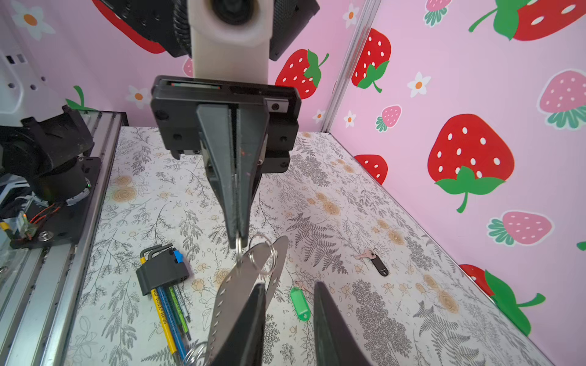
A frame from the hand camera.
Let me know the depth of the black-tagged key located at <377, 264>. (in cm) Its depth is about 43.5 centimeters.
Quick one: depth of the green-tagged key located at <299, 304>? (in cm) 33.3 centimeters or so.
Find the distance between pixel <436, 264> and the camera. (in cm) About 48.3 centimeters.
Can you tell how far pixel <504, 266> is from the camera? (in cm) Roughly 45.4 centimeters.
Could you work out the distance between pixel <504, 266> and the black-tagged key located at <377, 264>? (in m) About 0.292 meters, straight-line.
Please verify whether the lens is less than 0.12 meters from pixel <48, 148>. No.
